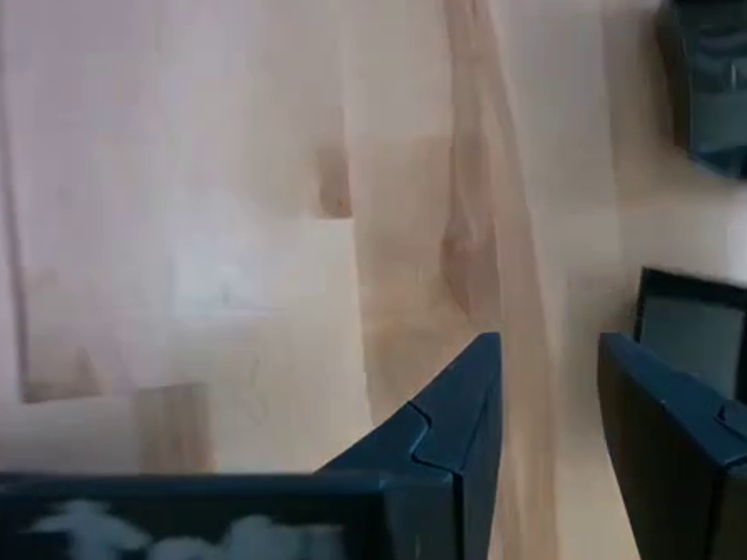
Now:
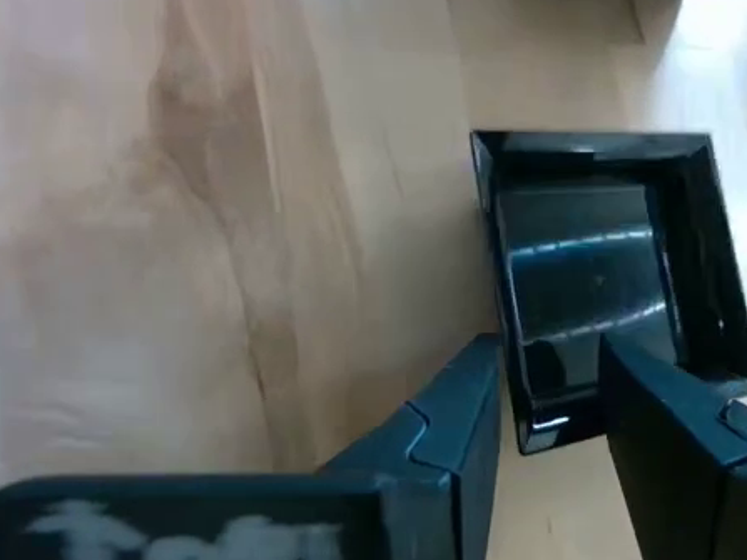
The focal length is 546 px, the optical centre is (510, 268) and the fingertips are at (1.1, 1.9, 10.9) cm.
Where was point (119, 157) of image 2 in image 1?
[424, 288]
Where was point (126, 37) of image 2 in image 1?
[429, 212]
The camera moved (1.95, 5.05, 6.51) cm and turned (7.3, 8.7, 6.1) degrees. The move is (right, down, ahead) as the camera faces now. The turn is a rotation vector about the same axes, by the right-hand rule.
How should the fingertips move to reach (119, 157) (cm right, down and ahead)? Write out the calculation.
In image 1: (424, 288)
Lens distortion: small
Corrected for the turn = (424, 288) rotated by (-7.3, -8.7, -6.1) degrees = (341, 375)
Shift in x = 341 - 119 = 222 px
Pixels from centre = 341 - 510 = -169 px
Depth = (focal length × move right - pixels from centre × move ahead) / shift = (546 × 1.95 - (-169) × 6.51) / 222 = (1064.7 - (-1100.19)) / 222 = 2164.89 / 222 = 9.8 cm
Right of the camera = (x - centre x) × depth / focal length = (119 - 510) × 9.8 / 546 = -7.0 cm
Down from the camera = (y - centre y) × depth / focal length = (157 - 268) × 9.8 / 546 = -2.0 cm
From the fingertips = (right, down, depth) - fingertips = (-7.0, -2.0, 9.8) - (1.1, 1.9, 10.9) = (-8.1, -3.9, -1.1) cm
Between the fingers? no
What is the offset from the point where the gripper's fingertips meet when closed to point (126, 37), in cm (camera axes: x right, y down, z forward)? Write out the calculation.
In image 1: (429, 212)
Lens distortion: small
Corrected for the turn = (429, 212) rotated by (-7.3, -8.7, -6.1) degrees = (340, 295)
Shift in y = 295 - 37 = 258 px
Pixels from centre = 295 - 268 = 27 px
Depth = (focal length × move down - pixels from centre × move ahead) / shift = (546 × 5.05 - 27 × 6.51) / 258 = (2757.3 - 175.77) / 258 = 2581.53 / 258 = 10.0 cm
Right of the camera ≈ -7.2 cm
Down from the camera ≈ -4.3 cm
From the fingertips = (right, down, depth) - fingertips = (-7.2, -4.3, 10.0) - (1.1, 1.9, 10.9) = (-8.3, -6.2, -0.9) cm
Between the fingers? no
